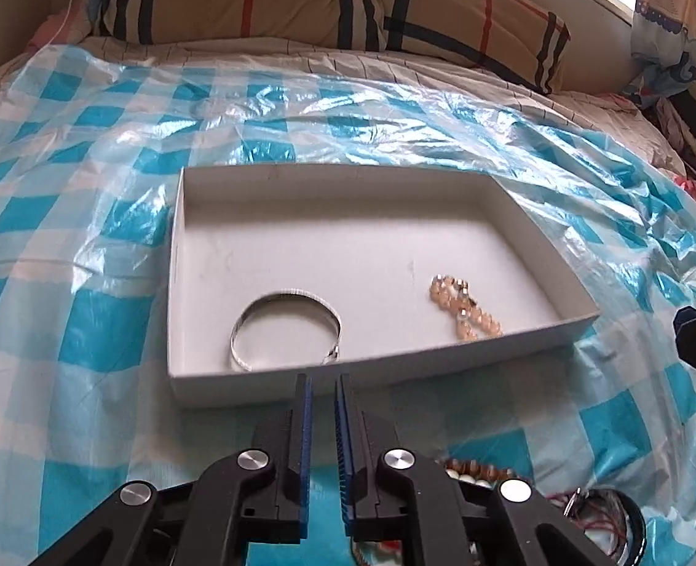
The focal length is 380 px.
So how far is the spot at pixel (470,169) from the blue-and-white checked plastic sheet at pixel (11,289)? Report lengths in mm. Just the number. 467
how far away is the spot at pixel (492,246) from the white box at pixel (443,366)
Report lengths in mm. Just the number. 163
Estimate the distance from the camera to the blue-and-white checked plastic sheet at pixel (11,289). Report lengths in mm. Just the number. 171
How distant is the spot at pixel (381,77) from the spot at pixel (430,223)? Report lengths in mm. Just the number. 445
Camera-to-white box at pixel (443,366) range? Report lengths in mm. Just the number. 209
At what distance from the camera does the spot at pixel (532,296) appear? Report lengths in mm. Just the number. 292
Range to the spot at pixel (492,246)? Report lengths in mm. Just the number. 328
